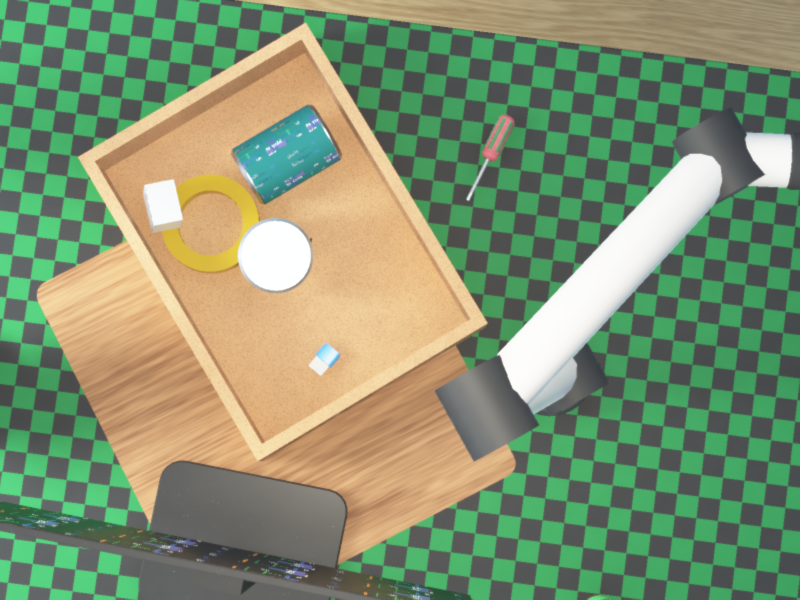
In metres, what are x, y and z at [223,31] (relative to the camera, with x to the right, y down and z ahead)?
(-0.208, -0.316, 2.255)

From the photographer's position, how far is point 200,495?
7.212 ft

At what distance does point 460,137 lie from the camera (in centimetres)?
224.3

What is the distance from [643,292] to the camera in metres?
2.23

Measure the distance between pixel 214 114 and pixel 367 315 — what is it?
11.69 inches

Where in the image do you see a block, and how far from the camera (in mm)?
(162,206), 2161 mm

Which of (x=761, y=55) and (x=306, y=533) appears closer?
(x=306, y=533)

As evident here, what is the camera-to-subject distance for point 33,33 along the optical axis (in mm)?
2256

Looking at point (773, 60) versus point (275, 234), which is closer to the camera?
point (275, 234)

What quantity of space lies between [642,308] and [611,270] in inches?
12.66

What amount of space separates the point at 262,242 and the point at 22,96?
351 mm

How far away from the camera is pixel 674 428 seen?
2212mm

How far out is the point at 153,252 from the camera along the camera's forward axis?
2230mm

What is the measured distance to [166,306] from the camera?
7.060 ft

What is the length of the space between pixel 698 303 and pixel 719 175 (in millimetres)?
283

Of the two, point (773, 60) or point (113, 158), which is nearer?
point (113, 158)

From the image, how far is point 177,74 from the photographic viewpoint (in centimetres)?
225.1

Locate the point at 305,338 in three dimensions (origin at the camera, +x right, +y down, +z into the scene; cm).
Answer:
(-11.0, 4.5, 222.0)
